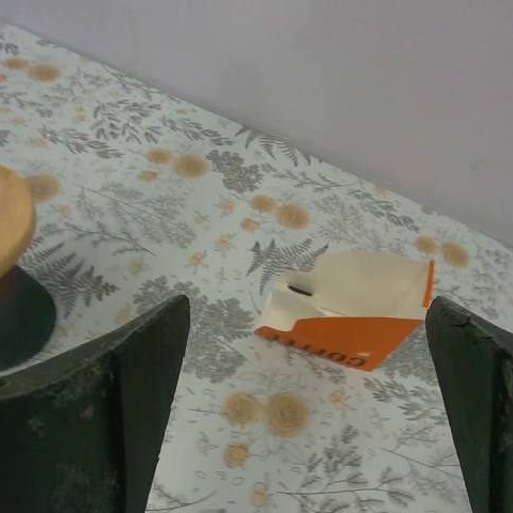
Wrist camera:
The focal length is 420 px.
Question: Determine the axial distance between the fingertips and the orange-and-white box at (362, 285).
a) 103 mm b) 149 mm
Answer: b) 149 mm

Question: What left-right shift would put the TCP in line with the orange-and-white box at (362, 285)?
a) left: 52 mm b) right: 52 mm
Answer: b) right: 52 mm

